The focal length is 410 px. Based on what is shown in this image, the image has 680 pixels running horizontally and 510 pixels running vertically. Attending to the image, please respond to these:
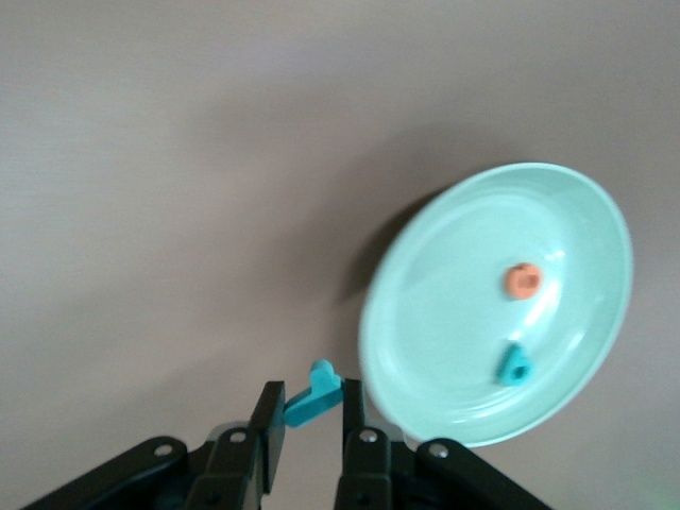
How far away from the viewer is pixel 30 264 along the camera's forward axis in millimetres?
206

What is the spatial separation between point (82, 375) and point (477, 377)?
25.6 centimetres

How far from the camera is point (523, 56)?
0.243 m

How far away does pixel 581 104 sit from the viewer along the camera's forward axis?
0.263 metres

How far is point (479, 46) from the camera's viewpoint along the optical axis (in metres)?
0.234

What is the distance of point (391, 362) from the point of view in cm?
26.6

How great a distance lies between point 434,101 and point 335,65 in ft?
0.200

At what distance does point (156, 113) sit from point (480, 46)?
0.594 ft

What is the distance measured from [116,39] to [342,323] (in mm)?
192

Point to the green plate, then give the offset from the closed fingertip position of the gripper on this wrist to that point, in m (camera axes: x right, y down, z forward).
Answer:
(446,276), offset (0.078, -0.047, 0.103)

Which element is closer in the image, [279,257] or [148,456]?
[148,456]

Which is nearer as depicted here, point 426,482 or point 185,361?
point 426,482

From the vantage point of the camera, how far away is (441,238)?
255 mm

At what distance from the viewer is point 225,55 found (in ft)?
0.662

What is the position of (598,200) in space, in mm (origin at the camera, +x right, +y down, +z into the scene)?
(162, -36, 258)

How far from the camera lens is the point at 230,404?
0.852 ft

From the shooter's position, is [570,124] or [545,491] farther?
[545,491]

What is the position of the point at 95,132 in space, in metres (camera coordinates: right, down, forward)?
(-0.119, -0.060, 0.197)
